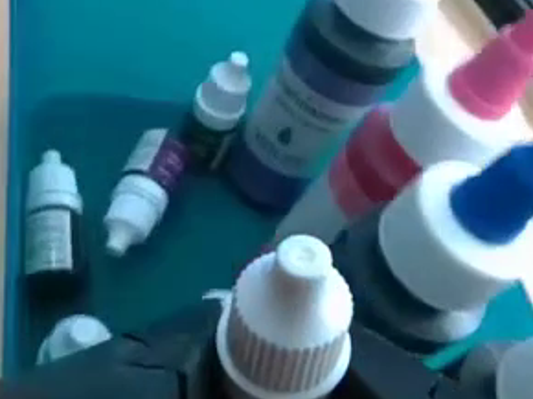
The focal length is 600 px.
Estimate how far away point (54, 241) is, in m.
0.172
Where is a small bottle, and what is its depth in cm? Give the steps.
Position in the image: (155, 166)
Opposite edges: (119, 183), (166, 204)
Span in the image = √((166 - 119)² + (204 - 183)²) = 51 px
Physical span ≈ 1.6 cm
Depth = focal length × physical span / span in the image = 600 × 1.6 / 51 = 18.8 cm
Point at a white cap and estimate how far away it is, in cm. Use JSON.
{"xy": [285, 320], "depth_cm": 7.3}
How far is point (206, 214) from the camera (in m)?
0.215
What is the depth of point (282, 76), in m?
0.183
